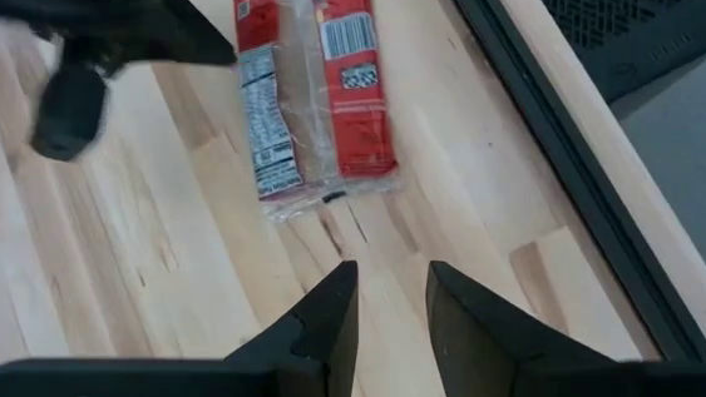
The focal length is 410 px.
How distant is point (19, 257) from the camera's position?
350mm

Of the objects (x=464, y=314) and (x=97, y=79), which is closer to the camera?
(x=464, y=314)

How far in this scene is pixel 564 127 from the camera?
0.796 feet

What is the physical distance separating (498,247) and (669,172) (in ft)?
2.74

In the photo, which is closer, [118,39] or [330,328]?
[330,328]

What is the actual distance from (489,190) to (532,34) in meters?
0.10

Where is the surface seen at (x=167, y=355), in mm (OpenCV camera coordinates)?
(-139, 118, 300)

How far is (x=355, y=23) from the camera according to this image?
28.3 centimetres

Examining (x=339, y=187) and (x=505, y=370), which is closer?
(x=505, y=370)

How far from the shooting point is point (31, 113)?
36.9 centimetres

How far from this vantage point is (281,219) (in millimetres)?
292

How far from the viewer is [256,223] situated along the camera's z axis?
29.7 cm

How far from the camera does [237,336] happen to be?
28.7cm

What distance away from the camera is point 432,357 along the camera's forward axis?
25.0cm

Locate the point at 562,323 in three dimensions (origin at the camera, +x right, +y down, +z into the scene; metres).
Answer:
(0.123, 0.073, 0.235)

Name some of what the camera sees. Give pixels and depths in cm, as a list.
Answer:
- bag (312, 95): 28.3 cm

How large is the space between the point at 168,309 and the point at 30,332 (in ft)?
0.45

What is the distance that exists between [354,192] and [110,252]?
210 millimetres
